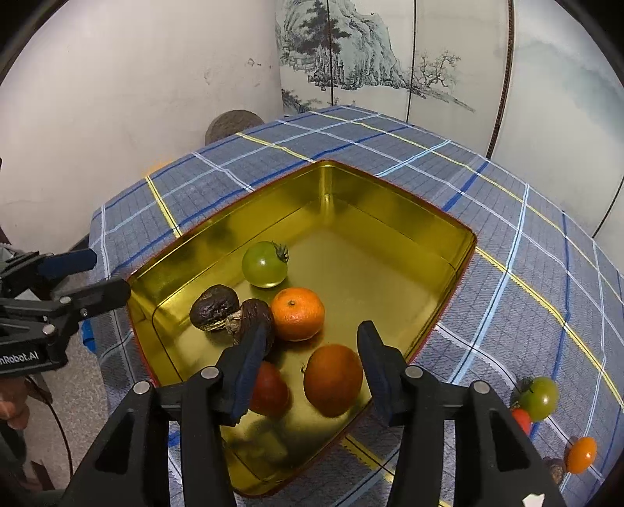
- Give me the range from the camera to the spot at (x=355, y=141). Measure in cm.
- Approximately 39.3 centimetres.
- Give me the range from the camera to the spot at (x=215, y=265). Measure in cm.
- Approximately 21.2 centimetres.
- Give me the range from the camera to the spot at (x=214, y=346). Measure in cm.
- Approximately 16.3 centimetres.
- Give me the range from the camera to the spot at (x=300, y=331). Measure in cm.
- Approximately 14.9 centimetres.
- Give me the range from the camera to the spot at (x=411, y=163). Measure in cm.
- Approximately 33.8 centimetres.
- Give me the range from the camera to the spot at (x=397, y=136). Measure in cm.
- Approximately 41.8 centimetres.
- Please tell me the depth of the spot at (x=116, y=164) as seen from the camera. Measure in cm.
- I'd say 104.1 centimetres.
